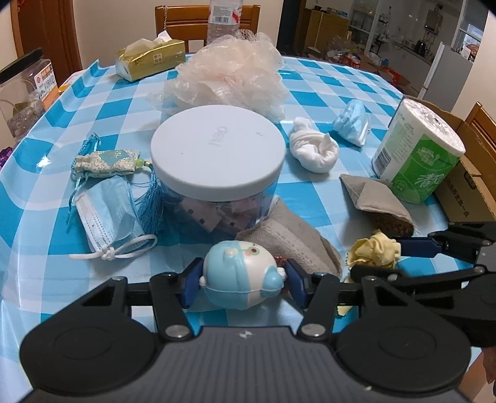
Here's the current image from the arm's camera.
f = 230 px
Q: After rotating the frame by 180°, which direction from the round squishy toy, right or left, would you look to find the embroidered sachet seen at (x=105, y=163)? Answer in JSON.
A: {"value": "right"}
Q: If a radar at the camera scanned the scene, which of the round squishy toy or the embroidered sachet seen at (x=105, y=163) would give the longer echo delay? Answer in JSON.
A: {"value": "the embroidered sachet"}
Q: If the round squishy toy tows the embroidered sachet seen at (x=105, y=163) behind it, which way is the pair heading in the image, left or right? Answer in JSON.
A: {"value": "right"}
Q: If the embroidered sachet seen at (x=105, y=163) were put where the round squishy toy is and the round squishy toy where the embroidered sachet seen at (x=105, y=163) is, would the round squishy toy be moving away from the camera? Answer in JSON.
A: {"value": "yes"}
